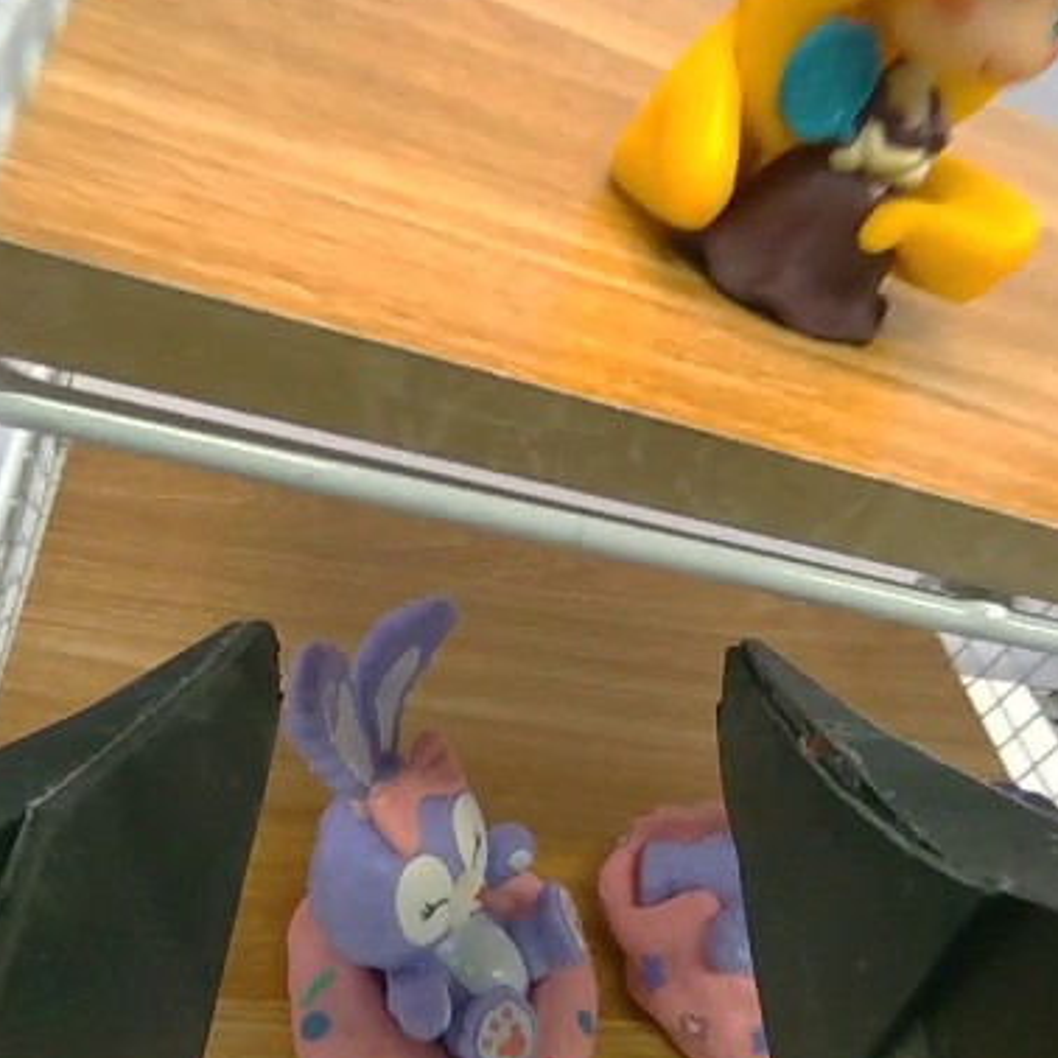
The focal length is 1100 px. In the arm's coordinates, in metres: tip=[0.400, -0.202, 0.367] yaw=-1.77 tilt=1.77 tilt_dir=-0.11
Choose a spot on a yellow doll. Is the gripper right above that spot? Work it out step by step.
Yellow doll: pixel (902, 46)
Spot straight below the gripper: (353, 897)
Error right in the image ≈ 0.000 m
Error up in the image ≈ -0.009 m, after correcting for the viewing angle (in raw pixels, the point is above the landing spot)
Image right, in the arm's axes = (cos(yaw), sin(yaw)) = (cos(-1.77), sin(-1.77)) = (-0.198, -0.980)
Image up, in the arm's axes = (-sin(yaw), cos(yaw)) = (0.980, -0.198)
Move = error right × image right + error up × image up = 0.000 × (-0.198, -0.980) + (-0.009) × (0.980, -0.198) = (-0.009, 0.002) m
Goal = tip + move = (0.400, -0.202) + (-0.009, 0.002) = (0.391, -0.200) m
Distance to move = √((-0.009)² + 0.002²) = 0.009 m
Lined up (within 0.02 m)? 0.009 < 0.02, so yes
